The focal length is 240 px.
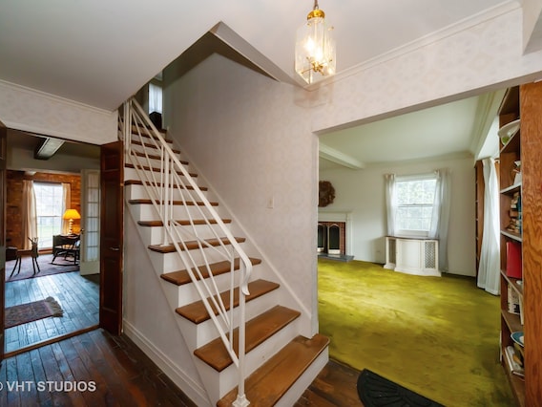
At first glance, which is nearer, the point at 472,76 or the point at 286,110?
the point at 472,76

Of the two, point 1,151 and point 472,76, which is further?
point 1,151

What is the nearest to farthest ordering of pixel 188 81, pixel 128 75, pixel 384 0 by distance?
1. pixel 384 0
2. pixel 128 75
3. pixel 188 81

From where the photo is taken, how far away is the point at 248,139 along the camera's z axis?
263cm

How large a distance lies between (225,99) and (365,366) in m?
3.12

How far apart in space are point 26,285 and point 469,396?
6.27 metres

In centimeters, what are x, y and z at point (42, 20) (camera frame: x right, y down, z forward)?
(-137, -110, 139)

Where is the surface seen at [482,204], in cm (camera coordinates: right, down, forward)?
(369, 3, 424)

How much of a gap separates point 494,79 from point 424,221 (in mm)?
4624

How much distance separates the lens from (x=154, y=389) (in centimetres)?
177

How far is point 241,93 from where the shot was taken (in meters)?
2.71

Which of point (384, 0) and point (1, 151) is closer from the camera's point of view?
point (384, 0)

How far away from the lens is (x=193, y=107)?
3.40 meters

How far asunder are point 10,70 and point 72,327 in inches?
102

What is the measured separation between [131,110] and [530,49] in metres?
3.63

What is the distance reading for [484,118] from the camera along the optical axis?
297 centimetres

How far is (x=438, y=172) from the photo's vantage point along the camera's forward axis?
504cm

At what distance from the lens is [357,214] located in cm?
622

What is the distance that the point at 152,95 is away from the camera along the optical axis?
18.0ft

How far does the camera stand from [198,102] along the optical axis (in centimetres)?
333

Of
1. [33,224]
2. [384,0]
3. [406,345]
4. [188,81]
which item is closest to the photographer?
[384,0]

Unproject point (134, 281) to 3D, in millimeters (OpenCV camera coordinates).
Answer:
(-1406, 798, 2388)

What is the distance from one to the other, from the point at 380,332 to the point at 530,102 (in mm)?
2312
